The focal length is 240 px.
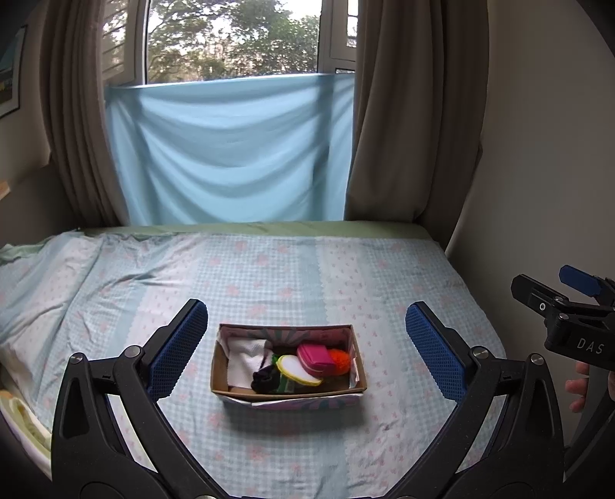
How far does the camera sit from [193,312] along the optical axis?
0.329 feet

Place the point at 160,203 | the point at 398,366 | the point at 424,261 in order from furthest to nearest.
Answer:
the point at 160,203
the point at 424,261
the point at 398,366

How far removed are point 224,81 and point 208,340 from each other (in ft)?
3.282

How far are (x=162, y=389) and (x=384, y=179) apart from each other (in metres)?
0.985

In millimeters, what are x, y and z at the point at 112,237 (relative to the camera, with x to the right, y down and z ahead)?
(-927, 13, 841)

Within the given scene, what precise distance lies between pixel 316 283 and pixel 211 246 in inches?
16.77

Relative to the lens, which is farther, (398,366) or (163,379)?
(398,366)

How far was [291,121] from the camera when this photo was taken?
975 mm

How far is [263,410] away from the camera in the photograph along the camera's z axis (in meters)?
0.423

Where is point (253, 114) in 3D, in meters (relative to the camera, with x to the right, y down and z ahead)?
(-0.243, -0.538, 0.937)

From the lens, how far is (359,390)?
39.9 cm

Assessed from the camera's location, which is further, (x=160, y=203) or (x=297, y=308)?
(x=160, y=203)

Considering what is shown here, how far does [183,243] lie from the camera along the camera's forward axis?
2.815 ft

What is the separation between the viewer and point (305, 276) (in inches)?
30.37

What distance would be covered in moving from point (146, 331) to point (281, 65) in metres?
1.138

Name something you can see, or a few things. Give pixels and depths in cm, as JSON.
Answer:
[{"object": "pink pouch", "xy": [317, 359], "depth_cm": 46.6}, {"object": "orange fluffy ball", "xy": [342, 361], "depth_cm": 48.6}, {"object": "box", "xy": [288, 365], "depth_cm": 46.7}, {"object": "white cloth", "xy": [246, 355], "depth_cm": 49.1}, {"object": "bed", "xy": [346, 276], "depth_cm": 77.4}]

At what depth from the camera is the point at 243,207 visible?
1.201 m

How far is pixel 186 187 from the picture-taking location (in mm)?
1101
